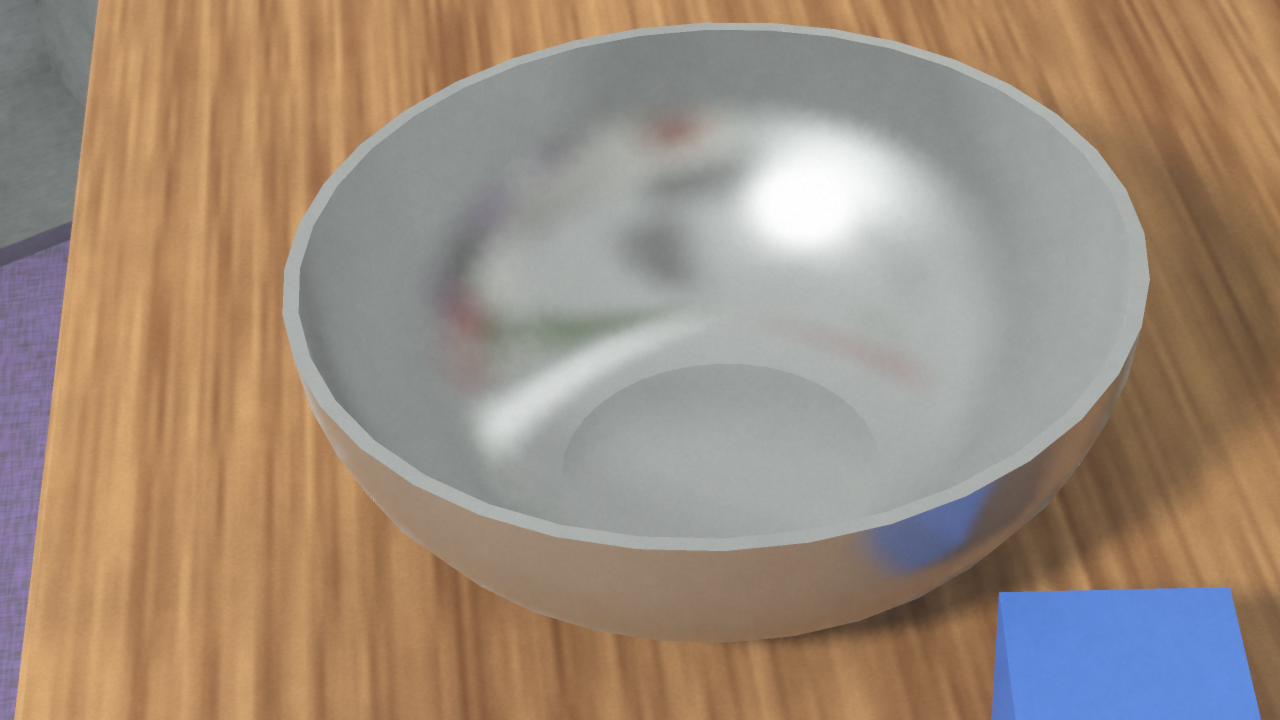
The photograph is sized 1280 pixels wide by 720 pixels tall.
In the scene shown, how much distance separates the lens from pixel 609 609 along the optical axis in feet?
1.38

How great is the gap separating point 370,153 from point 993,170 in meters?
0.13

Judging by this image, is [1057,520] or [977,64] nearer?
[1057,520]

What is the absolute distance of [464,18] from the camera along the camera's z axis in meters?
0.65

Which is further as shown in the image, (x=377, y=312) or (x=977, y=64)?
(x=977, y=64)

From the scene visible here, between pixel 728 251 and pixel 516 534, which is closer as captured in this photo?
pixel 516 534

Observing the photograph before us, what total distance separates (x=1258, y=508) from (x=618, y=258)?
14.6cm

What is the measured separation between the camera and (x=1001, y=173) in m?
0.51

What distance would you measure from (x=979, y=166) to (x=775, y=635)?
12.9cm

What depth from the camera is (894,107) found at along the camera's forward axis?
0.52 metres

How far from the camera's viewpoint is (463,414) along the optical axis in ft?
1.66

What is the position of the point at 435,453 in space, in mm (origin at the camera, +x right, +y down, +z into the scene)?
(-41, 19, 491)

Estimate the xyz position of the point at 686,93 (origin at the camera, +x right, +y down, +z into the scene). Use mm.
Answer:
(10, -58, 534)

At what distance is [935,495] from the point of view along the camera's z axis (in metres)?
0.41

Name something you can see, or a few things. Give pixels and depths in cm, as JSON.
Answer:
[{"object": "bowl", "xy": [717, 324], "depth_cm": 53.3}]

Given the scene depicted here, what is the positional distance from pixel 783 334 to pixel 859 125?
48 mm

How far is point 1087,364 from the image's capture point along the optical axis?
1.553 feet

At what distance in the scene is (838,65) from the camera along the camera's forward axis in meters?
0.53
